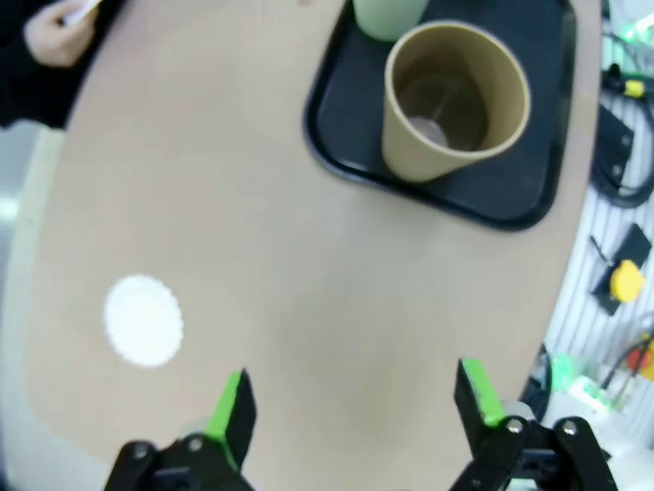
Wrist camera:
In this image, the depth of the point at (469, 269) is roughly 13.5 inches.
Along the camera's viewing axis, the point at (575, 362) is 18.6 inches out.
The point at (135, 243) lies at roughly 14.2 inches from the camera.
